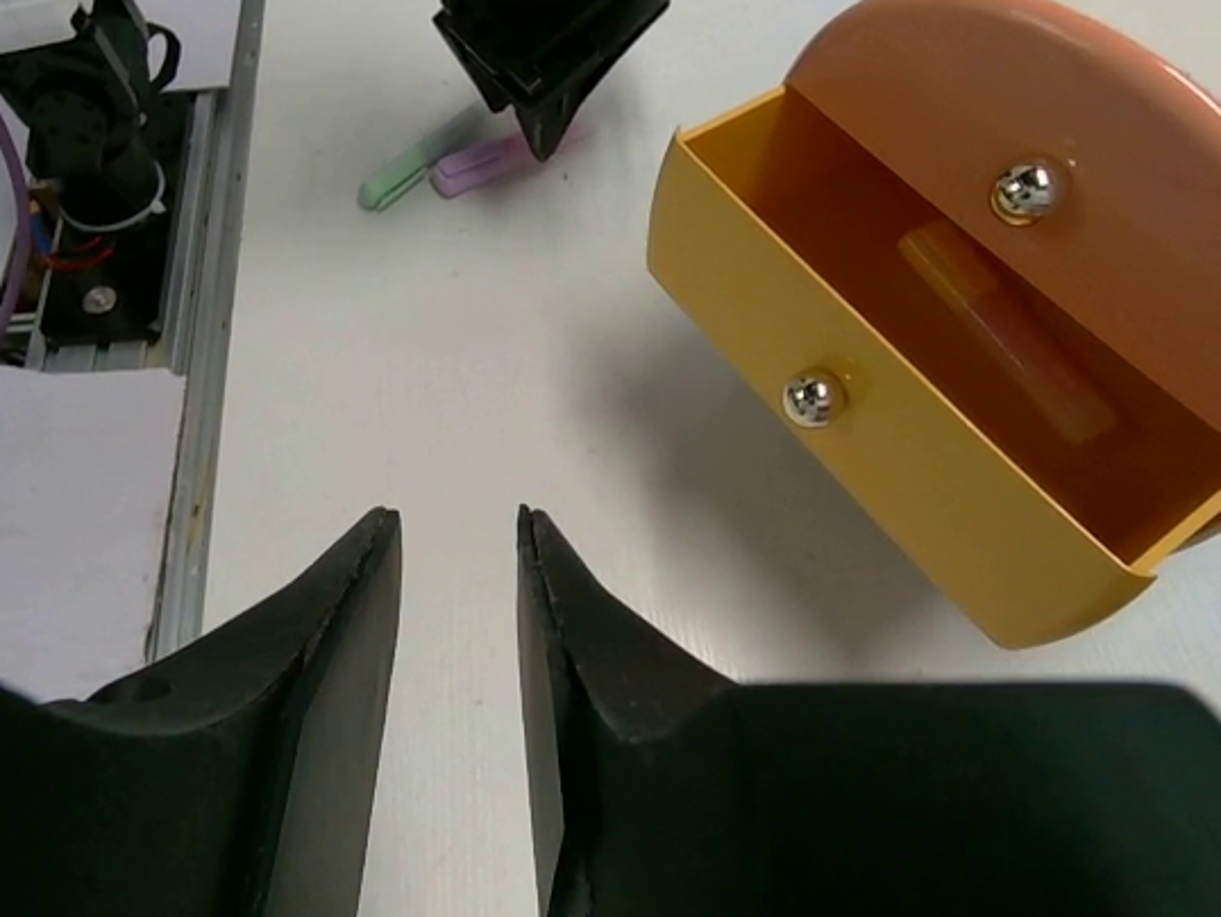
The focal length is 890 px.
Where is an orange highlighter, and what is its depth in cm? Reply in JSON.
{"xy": [936, 248], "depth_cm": 39.0}
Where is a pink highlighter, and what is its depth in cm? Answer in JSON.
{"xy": [498, 160], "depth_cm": 56.6}
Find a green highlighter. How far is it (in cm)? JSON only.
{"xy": [461, 130], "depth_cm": 58.2}
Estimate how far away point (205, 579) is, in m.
0.449
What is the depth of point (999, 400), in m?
0.365
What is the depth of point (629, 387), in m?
0.495
